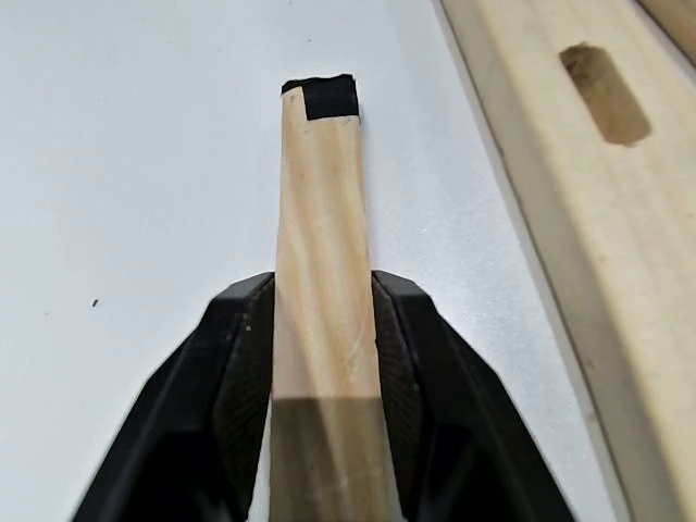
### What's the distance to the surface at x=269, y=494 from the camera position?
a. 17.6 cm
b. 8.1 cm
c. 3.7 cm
b

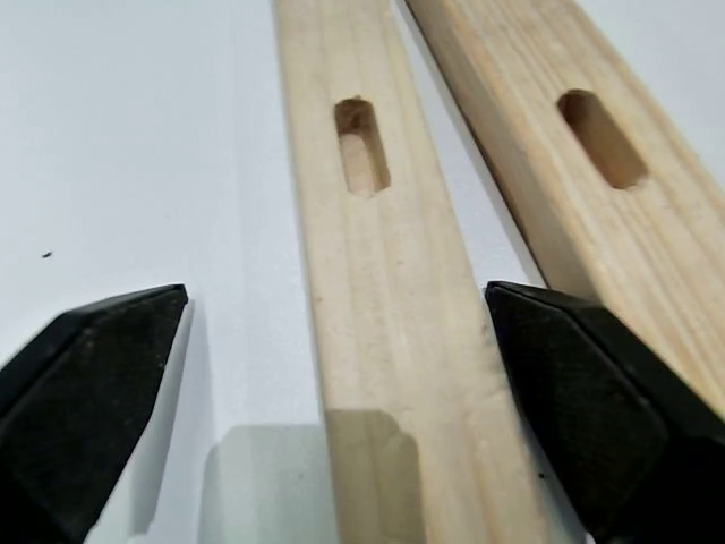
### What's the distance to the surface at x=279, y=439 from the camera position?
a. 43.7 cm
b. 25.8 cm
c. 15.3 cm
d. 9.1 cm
d

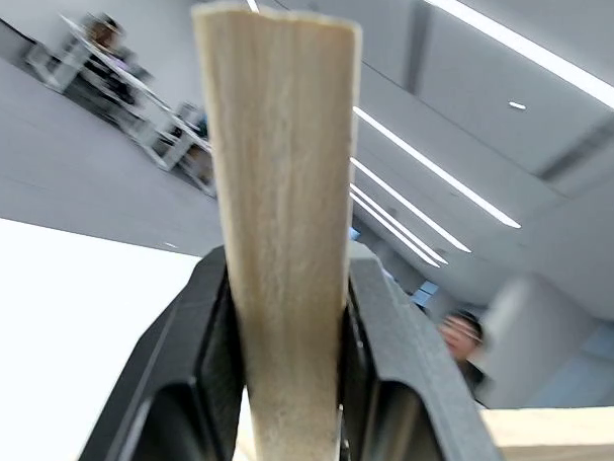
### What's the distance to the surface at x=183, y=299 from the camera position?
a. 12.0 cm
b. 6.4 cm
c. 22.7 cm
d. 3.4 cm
b

